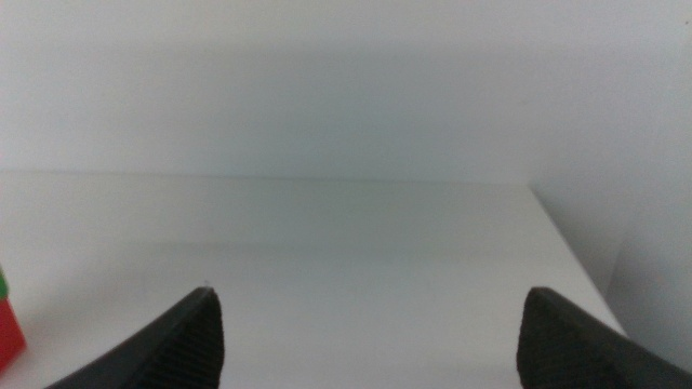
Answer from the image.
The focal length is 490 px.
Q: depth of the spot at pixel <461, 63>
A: It's 23.0 in away.
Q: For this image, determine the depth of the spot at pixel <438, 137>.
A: The spot at pixel <438, 137> sits about 24.6 in away.
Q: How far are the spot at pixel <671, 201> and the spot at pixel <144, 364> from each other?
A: I get 25.2 in.
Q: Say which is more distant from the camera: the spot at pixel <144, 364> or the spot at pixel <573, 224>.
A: The spot at pixel <573, 224>, it's more distant.
